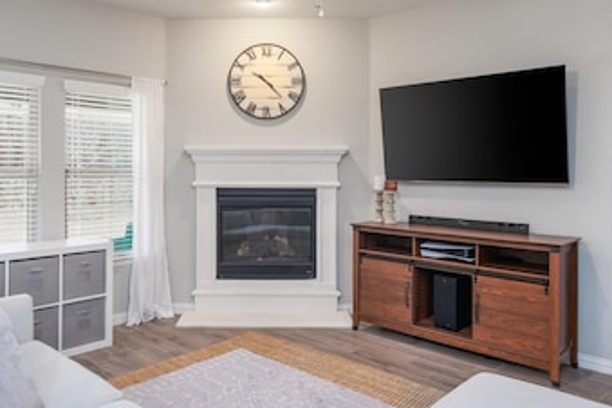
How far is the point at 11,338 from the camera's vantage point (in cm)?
188

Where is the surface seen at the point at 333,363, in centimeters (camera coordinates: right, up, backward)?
(17, -106, -361)

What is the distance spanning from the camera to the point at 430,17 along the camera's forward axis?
4419 mm

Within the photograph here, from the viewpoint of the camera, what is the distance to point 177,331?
424cm

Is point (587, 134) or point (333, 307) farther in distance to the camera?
point (333, 307)

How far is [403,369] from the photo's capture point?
3.61m

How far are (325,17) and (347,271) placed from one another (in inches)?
91.9

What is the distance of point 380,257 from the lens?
14.0 feet

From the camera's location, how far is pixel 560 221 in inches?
154

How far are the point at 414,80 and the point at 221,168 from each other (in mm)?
1874

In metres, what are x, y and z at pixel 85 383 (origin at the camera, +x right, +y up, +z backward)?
(-0.89, -0.72, -2.09)

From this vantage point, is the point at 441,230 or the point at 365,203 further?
the point at 365,203

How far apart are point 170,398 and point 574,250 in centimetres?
286

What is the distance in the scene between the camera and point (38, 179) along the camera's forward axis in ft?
13.0

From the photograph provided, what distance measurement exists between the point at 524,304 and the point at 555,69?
159 centimetres

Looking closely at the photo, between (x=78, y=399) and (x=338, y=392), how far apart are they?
1.62 meters

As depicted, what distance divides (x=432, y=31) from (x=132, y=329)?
3.54m

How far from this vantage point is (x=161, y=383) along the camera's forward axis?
10.5 feet

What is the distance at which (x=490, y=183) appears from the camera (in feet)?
13.8

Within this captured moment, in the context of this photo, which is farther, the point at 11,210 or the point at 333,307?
the point at 333,307

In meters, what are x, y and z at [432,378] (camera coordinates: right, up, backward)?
(0.79, -1.10, -3.47)
